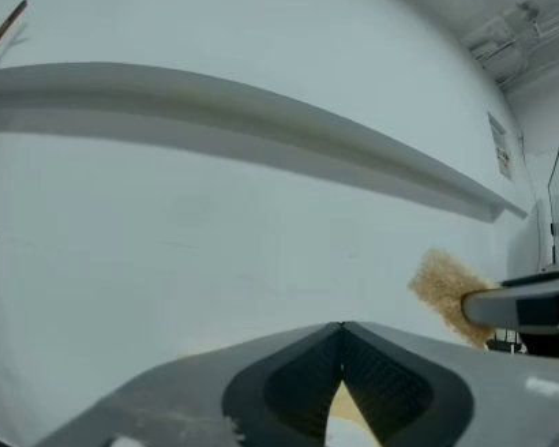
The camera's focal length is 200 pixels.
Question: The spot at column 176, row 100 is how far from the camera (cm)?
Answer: 57.1

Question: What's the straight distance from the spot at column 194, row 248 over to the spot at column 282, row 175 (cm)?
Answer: 33.6

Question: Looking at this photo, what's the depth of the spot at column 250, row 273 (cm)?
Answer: 60.3

